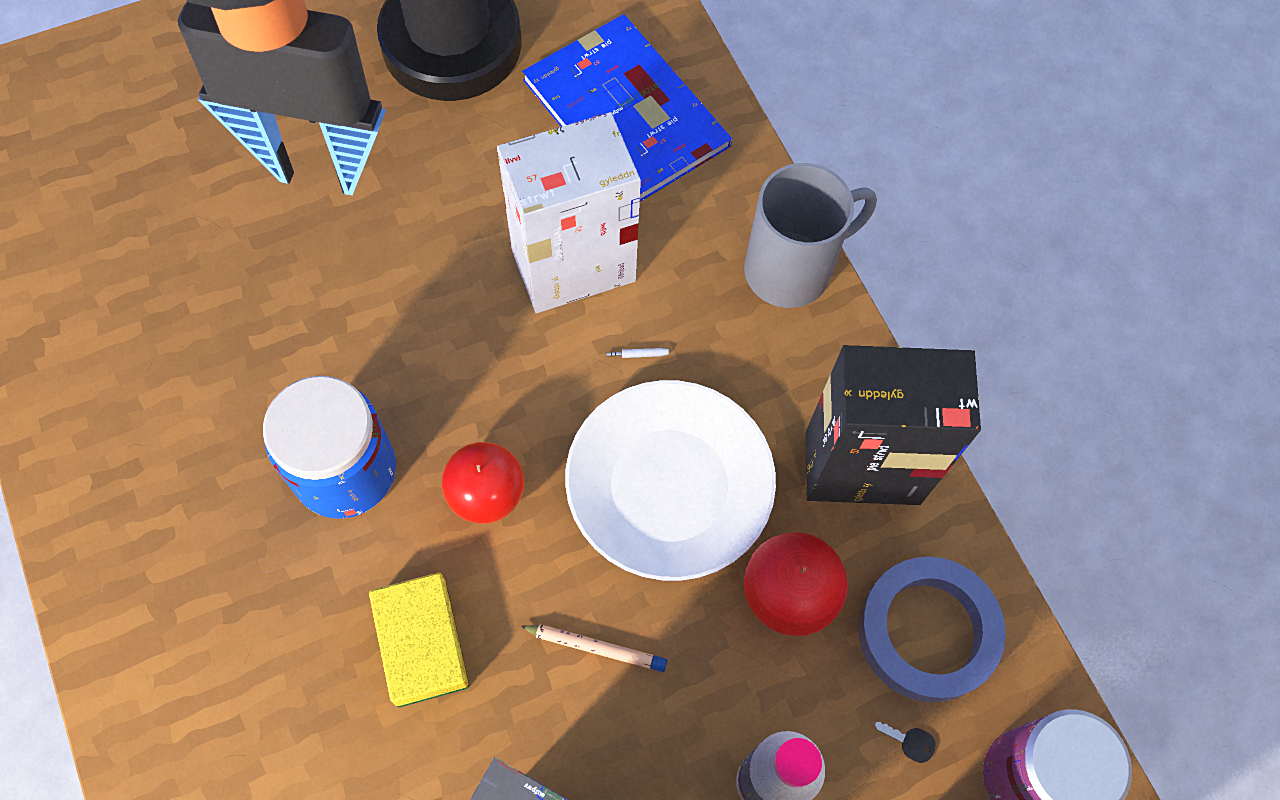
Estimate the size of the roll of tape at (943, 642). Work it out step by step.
True span ≈ 11.1 cm
Opposite edges: (879, 578), (983, 682)
Apparent span = √((983 − 879)² + (682 − 578)²) = 147 px
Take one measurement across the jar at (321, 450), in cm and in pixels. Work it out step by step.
True span ≈ 8.4 cm
Opposite edges: (279, 472), (380, 422)
Apparent span = √((380 − 279)² + (472 − 422)²) = 113 px
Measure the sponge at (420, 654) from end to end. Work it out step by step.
True span ≈ 9.3 cm
Opposite edges: (404, 581), (431, 698)
Apparent span = √((431 − 404)² + (698 − 581)²) = 120 px
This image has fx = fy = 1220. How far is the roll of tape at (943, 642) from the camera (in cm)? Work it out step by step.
Distance = focal length × true span / apparent span = 1220 × 11.1 / 147 = 92.1 cm
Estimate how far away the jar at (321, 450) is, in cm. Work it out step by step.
Distance = focal length × true span / apparent span = 1220 × 8.4 / 113 = 90.7 cm
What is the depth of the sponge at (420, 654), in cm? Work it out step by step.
Distance = focal length × true span / apparent span = 1220 × 9.3 / 120 = 94.5 cm
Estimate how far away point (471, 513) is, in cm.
96.2
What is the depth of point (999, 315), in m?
1.85
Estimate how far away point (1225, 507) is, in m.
1.75
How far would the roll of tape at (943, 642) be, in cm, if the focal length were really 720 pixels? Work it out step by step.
Distance = focal length × true span / apparent span = 720 × 11.1 / 147 = 54.4 cm
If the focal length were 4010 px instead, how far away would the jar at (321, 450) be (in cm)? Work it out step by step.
Distance = focal length × true span / apparent span = 4010 × 8.4 / 113 = 298.1 cm
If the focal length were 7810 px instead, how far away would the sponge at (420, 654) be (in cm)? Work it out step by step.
Distance = focal length × true span / apparent span = 7810 × 9.3 / 120 = 605.3 cm
